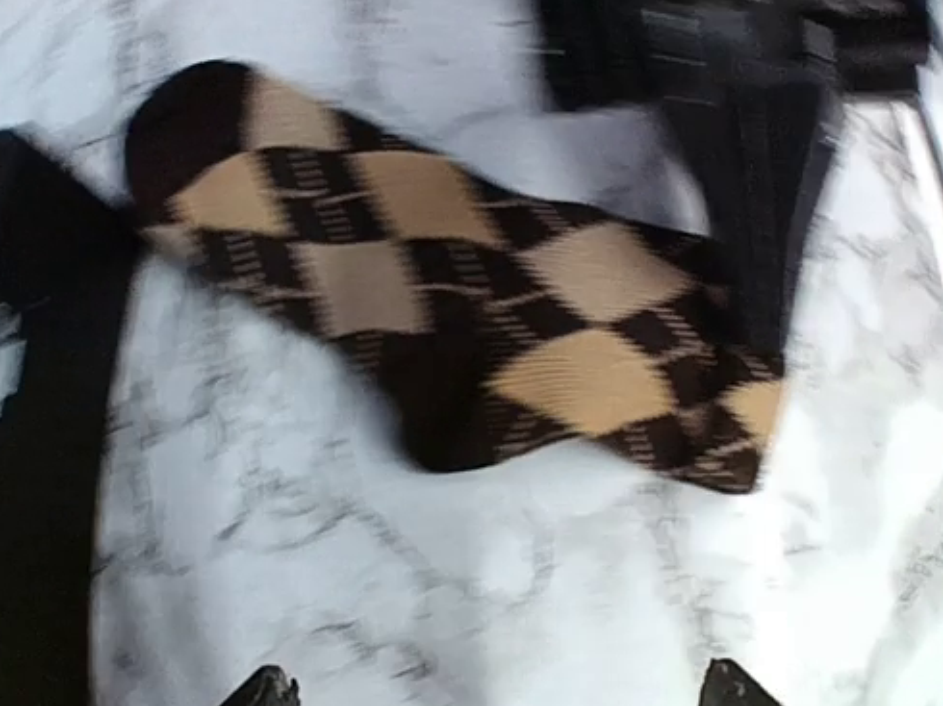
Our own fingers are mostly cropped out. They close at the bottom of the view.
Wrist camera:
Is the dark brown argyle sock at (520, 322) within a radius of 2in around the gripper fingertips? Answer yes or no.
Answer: no
